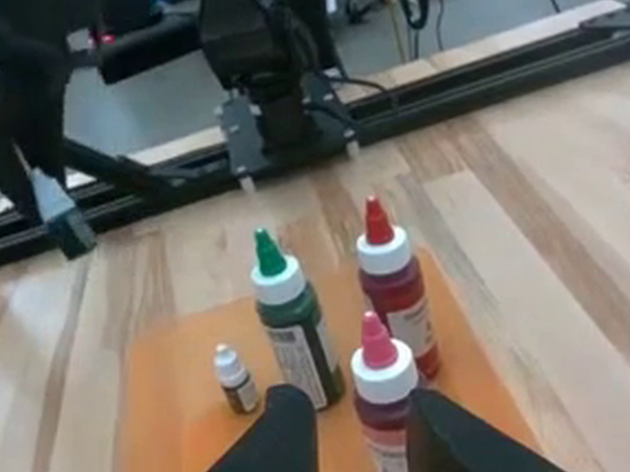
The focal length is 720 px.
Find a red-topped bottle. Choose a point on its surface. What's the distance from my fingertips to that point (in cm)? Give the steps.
Where the fingertips would meet: pixel (363, 416), depth ~ 10.9 cm
Red-topped bottle: pixel (390, 274), depth ~ 38.3 cm
Ahead = object depth - fingertip depth = 38.3 - 10.9 = 27.4 cm
Right of the fingertips ~ 4.1 cm
Down from the fingertips ~ -2.9 cm
Straight-line distance = sqrt(ahead**2 + right**2 + down**2) = sqrt(27.4**2 + 4.1**2 + (-2.9)**2) = 27.9 cm
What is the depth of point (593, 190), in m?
0.537
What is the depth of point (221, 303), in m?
0.559
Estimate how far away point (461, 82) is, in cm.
72.9
